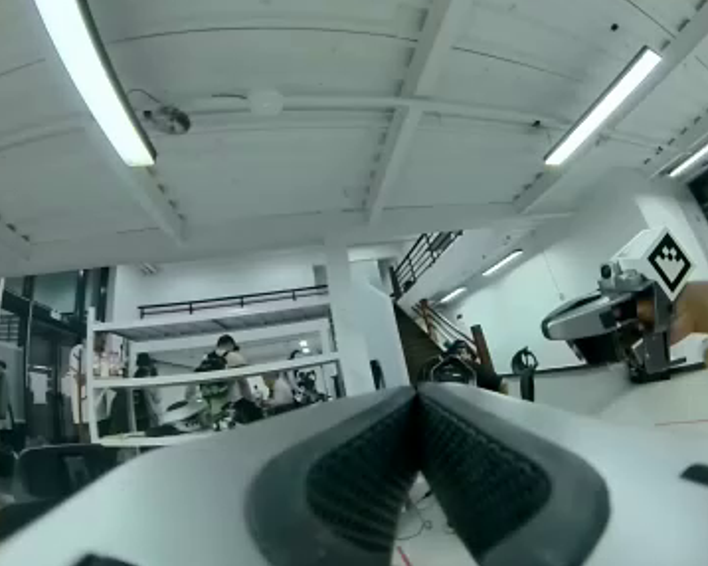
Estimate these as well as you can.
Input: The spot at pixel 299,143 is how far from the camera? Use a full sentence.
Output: The camera is separated from the spot at pixel 299,143 by 231.5 centimeters.
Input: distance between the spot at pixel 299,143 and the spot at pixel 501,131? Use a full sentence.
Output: Taking depth into account, the spot at pixel 299,143 and the spot at pixel 501,131 are 191.9 centimeters apart.
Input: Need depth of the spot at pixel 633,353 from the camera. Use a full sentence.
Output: Measured from the camera, the spot at pixel 633,353 is 24.1 centimeters away.
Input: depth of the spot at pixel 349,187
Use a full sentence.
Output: In this image, the depth of the spot at pixel 349,187 is roughly 305.5 centimeters.
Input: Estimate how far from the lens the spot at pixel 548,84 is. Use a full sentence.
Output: Relative to the camera, the spot at pixel 548,84 sits at a depth of 182.7 centimeters.
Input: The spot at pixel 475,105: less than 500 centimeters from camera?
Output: yep
